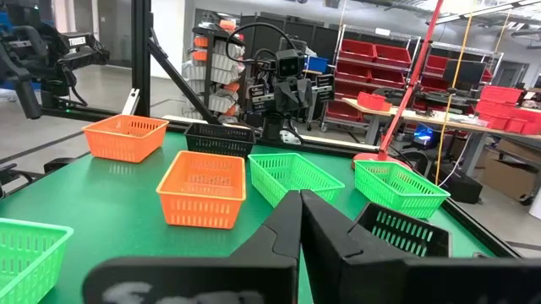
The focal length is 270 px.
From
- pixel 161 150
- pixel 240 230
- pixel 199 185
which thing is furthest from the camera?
pixel 161 150

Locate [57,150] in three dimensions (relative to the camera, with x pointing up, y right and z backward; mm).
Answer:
(33, -1855, -2356)

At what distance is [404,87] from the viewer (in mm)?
3656

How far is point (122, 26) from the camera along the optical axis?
3.84m

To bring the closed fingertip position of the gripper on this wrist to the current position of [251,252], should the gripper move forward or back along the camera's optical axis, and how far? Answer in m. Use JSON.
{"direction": "back", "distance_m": 0.050}

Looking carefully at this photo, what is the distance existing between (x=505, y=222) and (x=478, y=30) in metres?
2.81

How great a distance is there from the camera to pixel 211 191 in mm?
449

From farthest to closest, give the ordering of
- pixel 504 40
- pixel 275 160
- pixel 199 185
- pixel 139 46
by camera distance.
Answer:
pixel 504 40 → pixel 139 46 → pixel 275 160 → pixel 199 185

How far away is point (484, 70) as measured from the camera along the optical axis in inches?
139.31

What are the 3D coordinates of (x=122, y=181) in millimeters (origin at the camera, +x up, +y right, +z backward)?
(-43, -240, -439)

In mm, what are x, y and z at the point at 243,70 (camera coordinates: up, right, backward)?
(831, -279, -2713)

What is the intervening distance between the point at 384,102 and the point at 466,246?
210.5 cm

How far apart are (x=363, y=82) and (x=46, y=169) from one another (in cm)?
370.8

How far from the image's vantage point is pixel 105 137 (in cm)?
47.7

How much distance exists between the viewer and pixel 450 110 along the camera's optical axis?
2971 mm

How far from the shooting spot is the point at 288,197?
9.8 centimetres

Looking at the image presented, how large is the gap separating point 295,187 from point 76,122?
341.8 centimetres

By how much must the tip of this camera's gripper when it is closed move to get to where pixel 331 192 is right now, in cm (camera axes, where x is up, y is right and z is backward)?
(-3.9, 8.0, -30.4)

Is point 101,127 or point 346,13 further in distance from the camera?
point 346,13

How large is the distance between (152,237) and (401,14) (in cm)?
448.7

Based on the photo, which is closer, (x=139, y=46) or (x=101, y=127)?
(x=101, y=127)

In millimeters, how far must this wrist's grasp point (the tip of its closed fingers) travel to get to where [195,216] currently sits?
265

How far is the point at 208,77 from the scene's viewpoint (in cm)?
245.1

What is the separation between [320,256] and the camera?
2.96 inches

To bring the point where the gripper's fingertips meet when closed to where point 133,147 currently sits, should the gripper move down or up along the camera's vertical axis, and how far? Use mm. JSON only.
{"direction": "up", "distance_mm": 31}

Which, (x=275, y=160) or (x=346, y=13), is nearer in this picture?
(x=275, y=160)

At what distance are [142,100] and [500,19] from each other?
473.7cm
